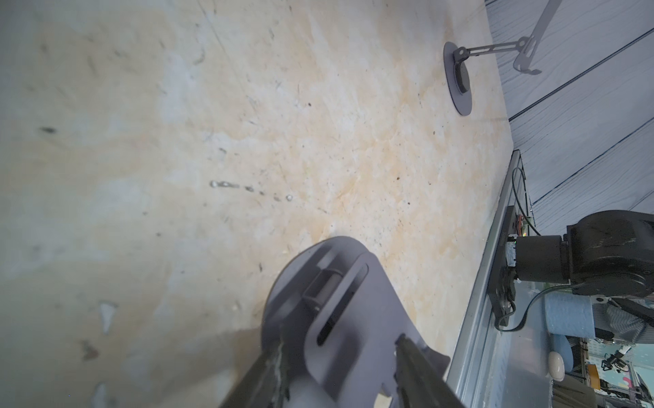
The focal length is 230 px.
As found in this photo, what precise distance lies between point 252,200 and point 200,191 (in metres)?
0.02

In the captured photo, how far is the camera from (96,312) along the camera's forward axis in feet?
0.21

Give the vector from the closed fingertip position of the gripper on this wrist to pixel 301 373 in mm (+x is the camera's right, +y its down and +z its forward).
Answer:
(-15, 14, 5)

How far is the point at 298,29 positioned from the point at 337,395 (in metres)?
0.16

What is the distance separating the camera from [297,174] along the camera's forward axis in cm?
11.3

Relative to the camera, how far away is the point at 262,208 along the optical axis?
9.9 cm

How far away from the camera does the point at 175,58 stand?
0.08m

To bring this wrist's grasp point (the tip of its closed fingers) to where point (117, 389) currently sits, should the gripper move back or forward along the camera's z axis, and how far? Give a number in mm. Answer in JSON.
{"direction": "back", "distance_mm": 30}

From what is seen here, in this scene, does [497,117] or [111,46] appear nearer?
[111,46]

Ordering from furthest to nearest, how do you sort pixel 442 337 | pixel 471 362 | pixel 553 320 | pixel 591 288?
pixel 553 320, pixel 591 288, pixel 471 362, pixel 442 337

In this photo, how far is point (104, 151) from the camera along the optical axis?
67 mm

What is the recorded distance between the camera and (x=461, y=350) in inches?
9.20

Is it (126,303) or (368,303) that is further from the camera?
(368,303)

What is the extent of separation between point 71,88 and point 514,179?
23.05 inches

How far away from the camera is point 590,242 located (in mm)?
270

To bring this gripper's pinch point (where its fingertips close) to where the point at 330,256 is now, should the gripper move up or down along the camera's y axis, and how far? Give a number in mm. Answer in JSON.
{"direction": "up", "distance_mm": 30}

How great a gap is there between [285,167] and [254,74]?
1.57 inches

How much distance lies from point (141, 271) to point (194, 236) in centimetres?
1.7

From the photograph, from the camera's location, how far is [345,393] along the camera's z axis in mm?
96

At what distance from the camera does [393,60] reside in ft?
0.61

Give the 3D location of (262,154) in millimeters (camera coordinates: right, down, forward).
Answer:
(-32, -26, 101)

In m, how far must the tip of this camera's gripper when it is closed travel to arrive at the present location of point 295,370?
0.02

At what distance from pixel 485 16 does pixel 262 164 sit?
56.1cm

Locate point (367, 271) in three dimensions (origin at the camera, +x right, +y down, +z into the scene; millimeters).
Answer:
(16, 26, 117)

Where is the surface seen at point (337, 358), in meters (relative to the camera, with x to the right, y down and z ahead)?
(0.001, 0.055, 0.095)

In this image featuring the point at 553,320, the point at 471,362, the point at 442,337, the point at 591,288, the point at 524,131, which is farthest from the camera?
the point at 553,320

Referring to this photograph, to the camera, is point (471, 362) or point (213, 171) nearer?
point (213, 171)
